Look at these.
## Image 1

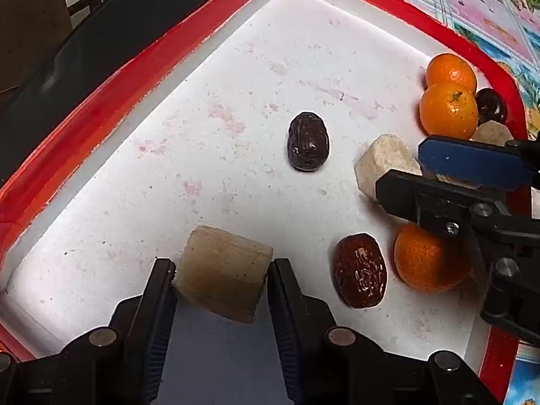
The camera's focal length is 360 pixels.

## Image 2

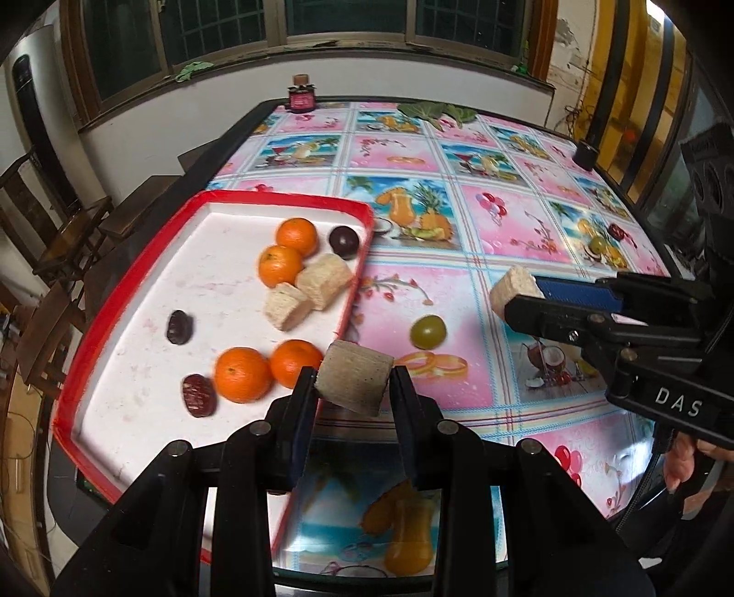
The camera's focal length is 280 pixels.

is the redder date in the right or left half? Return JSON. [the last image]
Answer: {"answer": "left"}
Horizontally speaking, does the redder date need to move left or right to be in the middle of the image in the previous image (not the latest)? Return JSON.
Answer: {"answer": "left"}
